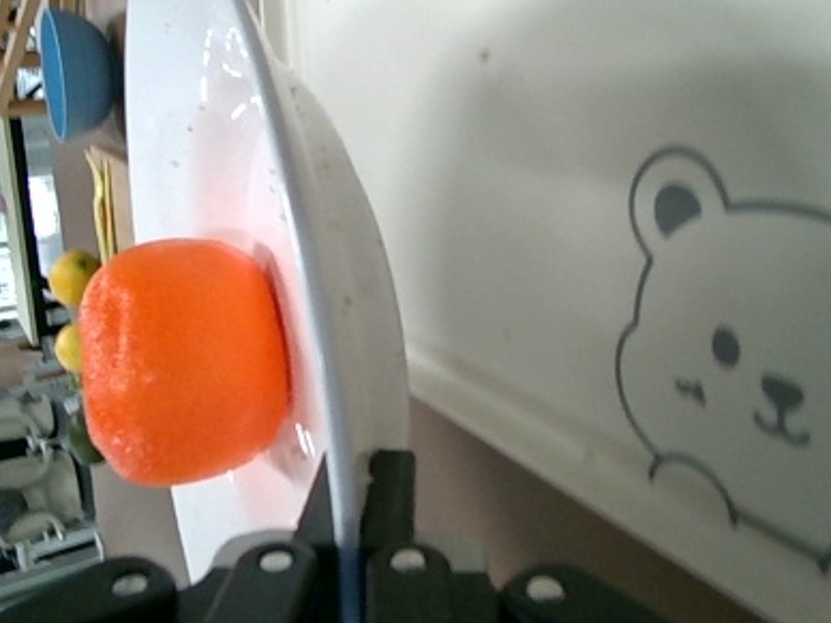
Prompt: Where the tray located at x=765, y=67 currently is, that's where the plate located at x=210, y=110 should go; what's the move in the camera's left/right, up/down and forward/back directions?
Response: 0.146 meters to the right, then 0.005 meters up, then 0.053 meters back

Prompt: Regarding the picture, is the plate located at x=210, y=110 down or up from the orange located at x=180, y=356?
Response: up

Prompt: Can you tell me if the orange located at x=180, y=356 is too wide for a gripper that opens to 0.098 meters? True or false?
Response: false

Prompt: Imagine someone sliding the tray located at x=765, y=67 over to the orange located at x=180, y=356. Right or left, in the image?
Response: left

